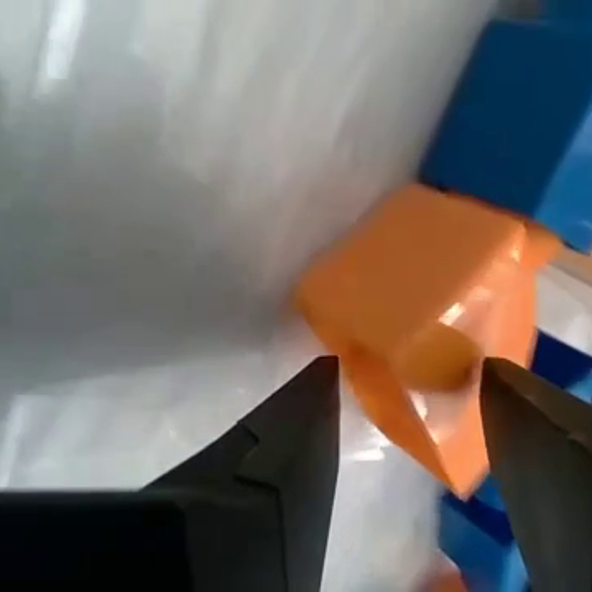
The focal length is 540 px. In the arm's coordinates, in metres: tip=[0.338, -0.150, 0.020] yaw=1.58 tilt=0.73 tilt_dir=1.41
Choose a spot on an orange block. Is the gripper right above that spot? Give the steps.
Orange block: pixel (428, 321)
Spot straight below the gripper: (403, 386)
Gap right in the image ~ -0.004 m
Gap up in the image ~ 0.020 m
Image right, in the arm's axes = (cos(yaw), sin(yaw)) = (cos(1.58), sin(1.58)) = (-0.009, 1.000)
Image up, in the arm's axes = (-sin(yaw), cos(yaw)) = (-1.000, -0.009)
Move = gap right * image right + gap up * image up = -0.004 * (-0.009, 1.000) + 0.020 * (-1.000, -0.009) = (-0.020, -0.004) m
New position = tip + move = (0.338, -0.150) + (-0.020, -0.004) = (0.318, -0.154) m
Length of the move = sqrt((-0.020)**2 + (-0.004)**2) = 0.02040 m
Lined up (within 0.02 m)? 0.02040 >= 0.02, so no
